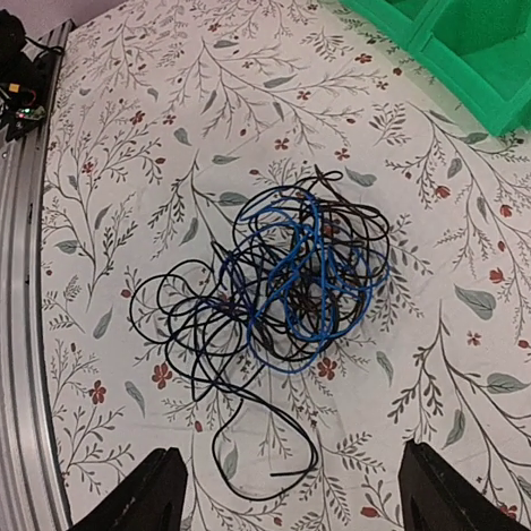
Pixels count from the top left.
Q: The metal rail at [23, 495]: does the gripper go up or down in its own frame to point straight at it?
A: down
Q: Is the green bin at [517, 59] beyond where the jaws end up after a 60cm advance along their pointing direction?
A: No.
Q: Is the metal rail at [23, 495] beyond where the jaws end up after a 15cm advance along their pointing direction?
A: No.
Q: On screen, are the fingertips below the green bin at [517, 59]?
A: Yes.
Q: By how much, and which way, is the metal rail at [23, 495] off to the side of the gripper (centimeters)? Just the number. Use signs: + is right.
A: -23.9
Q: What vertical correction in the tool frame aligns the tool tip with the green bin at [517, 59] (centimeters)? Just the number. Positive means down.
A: -15.3
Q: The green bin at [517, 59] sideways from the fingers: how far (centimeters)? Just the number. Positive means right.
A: +24.4
